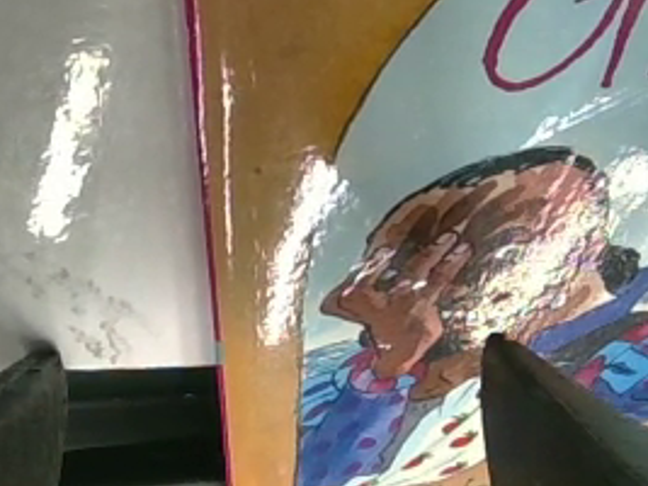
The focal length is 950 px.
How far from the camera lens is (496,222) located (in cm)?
14.2

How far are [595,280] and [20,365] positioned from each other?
0.094 metres

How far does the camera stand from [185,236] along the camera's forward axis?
0.436 ft

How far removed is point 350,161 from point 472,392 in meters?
0.074

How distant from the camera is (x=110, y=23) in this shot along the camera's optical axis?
0.101 metres

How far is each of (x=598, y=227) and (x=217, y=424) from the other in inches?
3.17

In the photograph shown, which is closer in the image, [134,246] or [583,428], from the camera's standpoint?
[583,428]

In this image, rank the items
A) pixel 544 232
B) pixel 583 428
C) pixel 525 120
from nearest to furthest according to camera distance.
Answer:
pixel 583 428, pixel 525 120, pixel 544 232

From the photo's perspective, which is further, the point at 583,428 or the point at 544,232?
the point at 544,232

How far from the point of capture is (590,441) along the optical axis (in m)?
0.102

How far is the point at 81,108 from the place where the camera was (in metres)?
0.109

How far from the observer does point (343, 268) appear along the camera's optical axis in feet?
0.462

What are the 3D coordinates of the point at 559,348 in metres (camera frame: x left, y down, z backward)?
(-0.043, 0.019, -0.177)

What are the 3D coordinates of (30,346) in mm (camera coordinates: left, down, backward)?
(45, 16, -142)

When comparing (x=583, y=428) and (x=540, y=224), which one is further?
(x=540, y=224)

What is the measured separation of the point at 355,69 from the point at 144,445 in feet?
0.323

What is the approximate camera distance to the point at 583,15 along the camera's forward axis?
0.376 feet

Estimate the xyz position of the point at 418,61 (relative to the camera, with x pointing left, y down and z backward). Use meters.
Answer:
(-0.011, -0.021, -0.113)

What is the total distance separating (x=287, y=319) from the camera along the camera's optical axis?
14.7 centimetres

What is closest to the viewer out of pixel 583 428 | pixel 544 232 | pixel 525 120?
pixel 583 428

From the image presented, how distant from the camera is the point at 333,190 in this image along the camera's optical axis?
12.7cm

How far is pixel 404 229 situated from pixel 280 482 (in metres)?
0.074

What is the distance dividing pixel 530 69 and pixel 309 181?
1.22 inches
